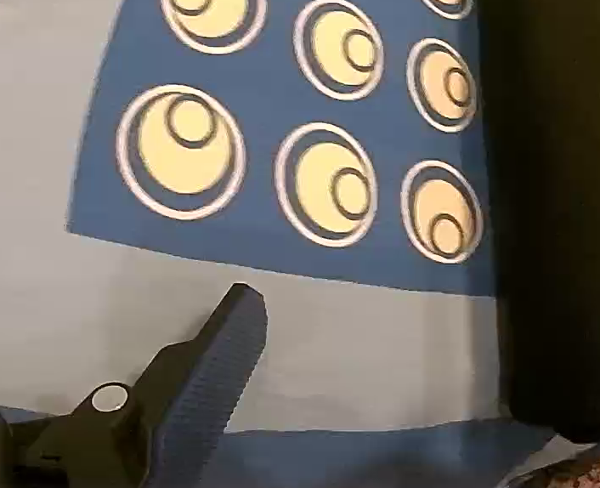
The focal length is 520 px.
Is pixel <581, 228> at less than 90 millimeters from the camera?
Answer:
nope
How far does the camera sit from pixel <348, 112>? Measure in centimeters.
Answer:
about 16.2 centimeters
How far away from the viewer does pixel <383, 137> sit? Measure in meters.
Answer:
about 0.167 meters
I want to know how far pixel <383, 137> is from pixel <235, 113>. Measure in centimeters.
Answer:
about 5.2 centimeters
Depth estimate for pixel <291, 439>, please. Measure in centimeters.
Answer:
about 13.8 centimeters
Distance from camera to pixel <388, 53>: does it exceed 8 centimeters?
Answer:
yep
